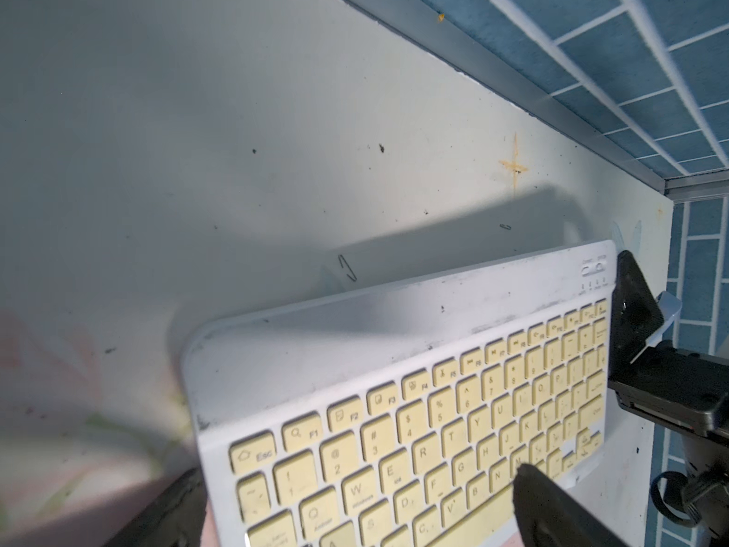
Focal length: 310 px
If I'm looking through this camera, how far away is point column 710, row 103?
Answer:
261 millimetres
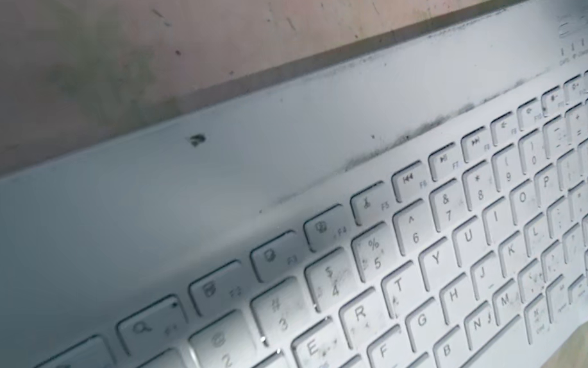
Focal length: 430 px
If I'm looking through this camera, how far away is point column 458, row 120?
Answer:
144 millimetres
